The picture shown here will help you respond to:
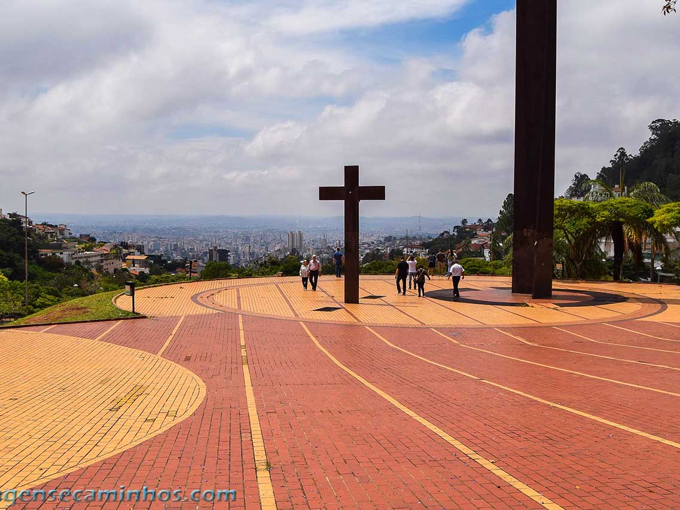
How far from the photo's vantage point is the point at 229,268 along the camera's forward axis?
3455 cm

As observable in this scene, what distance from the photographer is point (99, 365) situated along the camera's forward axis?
10416 mm

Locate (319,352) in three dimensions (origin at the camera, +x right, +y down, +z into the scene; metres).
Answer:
(-0.43, 2.00, 11.90)

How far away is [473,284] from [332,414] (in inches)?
768

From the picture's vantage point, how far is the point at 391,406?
7.69m

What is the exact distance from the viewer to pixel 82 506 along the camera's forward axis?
14.6 ft

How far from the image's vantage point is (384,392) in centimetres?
857

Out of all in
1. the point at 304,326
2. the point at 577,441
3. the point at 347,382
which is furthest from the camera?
the point at 304,326

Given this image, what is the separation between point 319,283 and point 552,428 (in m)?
20.4

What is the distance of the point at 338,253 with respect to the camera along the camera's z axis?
28.1 metres

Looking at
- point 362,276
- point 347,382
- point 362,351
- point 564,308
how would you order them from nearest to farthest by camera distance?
point 347,382 → point 362,351 → point 564,308 → point 362,276

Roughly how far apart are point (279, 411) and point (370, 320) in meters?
9.03

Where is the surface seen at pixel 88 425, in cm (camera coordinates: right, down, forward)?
(-288, 196, 670)

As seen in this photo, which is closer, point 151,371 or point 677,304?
point 151,371

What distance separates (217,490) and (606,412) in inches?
202

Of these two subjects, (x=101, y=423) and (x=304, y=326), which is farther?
(x=304, y=326)

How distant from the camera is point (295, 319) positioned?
16.3 metres

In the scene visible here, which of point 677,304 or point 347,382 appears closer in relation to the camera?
point 347,382

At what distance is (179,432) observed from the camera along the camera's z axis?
6440 millimetres

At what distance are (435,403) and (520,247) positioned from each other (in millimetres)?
14416

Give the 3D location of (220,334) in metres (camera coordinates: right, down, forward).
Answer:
(-2.84, 1.90, 13.88)

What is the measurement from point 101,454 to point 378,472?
8.82 feet

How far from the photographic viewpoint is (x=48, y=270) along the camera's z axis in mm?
68142
